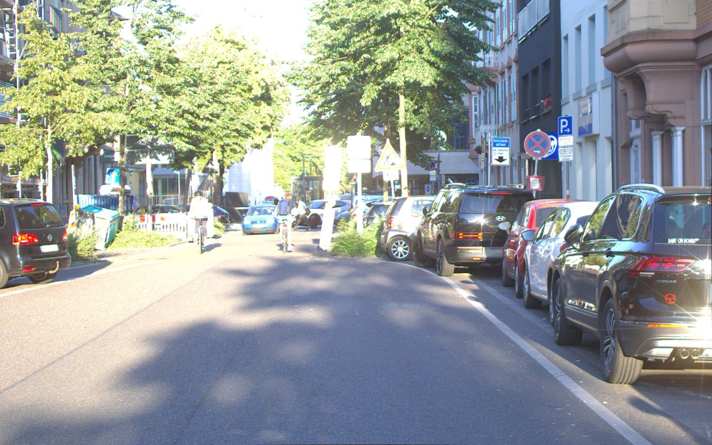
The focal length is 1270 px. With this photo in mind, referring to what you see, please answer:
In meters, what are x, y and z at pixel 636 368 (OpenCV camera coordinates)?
(2.26, 1.20, 10.14)

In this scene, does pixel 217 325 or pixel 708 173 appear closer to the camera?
pixel 217 325

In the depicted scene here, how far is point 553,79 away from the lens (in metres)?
42.8

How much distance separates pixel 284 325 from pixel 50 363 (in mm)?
4079

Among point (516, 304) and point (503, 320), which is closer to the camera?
point (503, 320)

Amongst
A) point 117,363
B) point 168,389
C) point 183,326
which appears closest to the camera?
point 168,389

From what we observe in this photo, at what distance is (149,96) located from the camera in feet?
140

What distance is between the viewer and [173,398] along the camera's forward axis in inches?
396

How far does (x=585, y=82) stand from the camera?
37.8 m

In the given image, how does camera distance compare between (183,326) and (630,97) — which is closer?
(183,326)

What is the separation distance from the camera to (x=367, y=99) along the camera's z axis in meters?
43.7

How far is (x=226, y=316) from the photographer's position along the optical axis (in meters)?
16.7

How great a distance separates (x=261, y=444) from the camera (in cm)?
801

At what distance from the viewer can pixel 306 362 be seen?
12.1m

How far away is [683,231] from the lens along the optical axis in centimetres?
981

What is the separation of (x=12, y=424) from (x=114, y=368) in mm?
2842

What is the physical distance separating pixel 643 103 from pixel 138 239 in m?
21.8

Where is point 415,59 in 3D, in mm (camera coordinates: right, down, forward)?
(1698, -4370, 35161)

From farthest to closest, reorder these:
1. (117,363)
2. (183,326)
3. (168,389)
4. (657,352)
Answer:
(183,326) → (117,363) → (168,389) → (657,352)

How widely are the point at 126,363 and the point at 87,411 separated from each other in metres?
2.72

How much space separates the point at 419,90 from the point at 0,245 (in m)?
15.1

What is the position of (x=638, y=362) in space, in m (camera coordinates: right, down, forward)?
(2.31, 1.16, 10.30)

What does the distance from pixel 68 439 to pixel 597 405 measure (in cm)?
402
